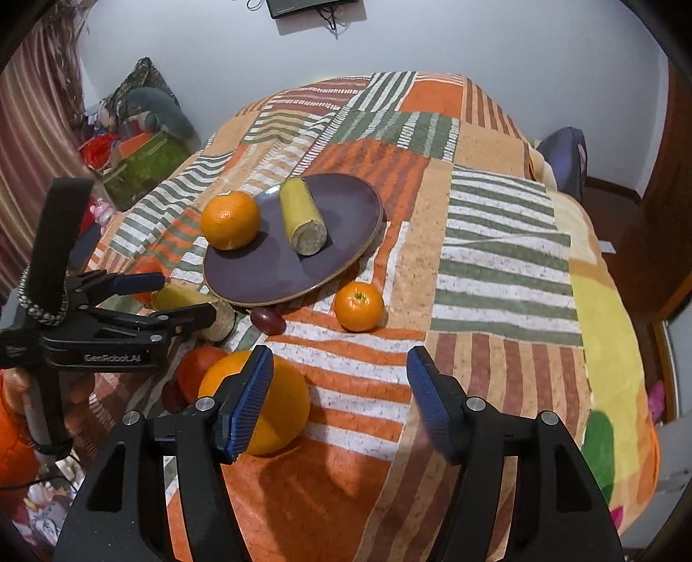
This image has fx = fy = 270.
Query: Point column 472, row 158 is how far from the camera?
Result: 13.0 in
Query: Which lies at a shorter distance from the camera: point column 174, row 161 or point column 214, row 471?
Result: Point column 214, row 471
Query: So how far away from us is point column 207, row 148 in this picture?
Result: 19.5 in
